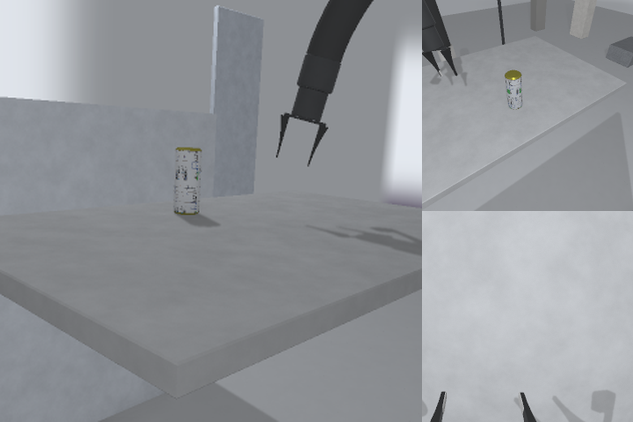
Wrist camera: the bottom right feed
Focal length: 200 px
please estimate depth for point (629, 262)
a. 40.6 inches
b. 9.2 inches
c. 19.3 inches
b
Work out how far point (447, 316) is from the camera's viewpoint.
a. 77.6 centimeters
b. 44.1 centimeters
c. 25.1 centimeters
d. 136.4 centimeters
c
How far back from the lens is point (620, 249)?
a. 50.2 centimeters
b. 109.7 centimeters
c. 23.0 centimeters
c
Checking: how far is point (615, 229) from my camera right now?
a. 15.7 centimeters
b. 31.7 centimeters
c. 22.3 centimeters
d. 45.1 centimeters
c
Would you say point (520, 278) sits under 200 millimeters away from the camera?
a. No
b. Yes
a
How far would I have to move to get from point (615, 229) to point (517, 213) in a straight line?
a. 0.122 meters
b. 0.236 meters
a
